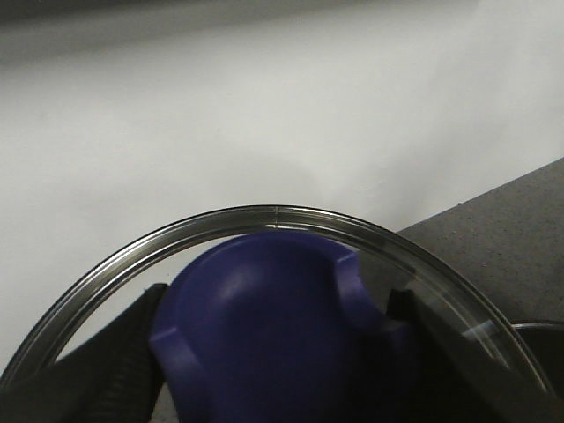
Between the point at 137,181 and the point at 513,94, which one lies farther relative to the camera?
the point at 513,94

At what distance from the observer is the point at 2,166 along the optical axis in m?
0.248

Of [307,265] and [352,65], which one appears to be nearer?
[307,265]

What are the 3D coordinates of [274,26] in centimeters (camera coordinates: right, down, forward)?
(-0.5, -11.1, 28.9)

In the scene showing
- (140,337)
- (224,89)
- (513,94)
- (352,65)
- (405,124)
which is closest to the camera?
(140,337)

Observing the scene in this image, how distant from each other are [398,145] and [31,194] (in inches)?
12.13

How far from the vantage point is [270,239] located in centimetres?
10.8

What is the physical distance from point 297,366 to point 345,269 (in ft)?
0.079

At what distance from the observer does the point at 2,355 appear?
0.317 meters

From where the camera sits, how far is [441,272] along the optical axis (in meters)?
0.169

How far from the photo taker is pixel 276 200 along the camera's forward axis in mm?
375

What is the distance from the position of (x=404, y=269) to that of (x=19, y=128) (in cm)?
21.6

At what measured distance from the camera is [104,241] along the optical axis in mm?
310

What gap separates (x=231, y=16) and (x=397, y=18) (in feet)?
0.462

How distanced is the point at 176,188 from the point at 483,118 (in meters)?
0.333

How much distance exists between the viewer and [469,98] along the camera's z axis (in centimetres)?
43.3

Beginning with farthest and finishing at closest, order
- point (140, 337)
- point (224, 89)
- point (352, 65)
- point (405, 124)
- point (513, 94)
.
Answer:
point (513, 94) → point (405, 124) → point (352, 65) → point (224, 89) → point (140, 337)

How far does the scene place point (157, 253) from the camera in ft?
0.525

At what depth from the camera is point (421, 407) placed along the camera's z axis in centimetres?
8.8

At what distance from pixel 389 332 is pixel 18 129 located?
23.5 centimetres

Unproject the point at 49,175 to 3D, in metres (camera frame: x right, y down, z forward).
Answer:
(-0.141, -0.011, 0.265)

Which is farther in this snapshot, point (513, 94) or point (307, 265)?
point (513, 94)

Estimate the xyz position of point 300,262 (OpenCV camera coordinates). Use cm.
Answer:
(0.4, 1.7, 10.6)
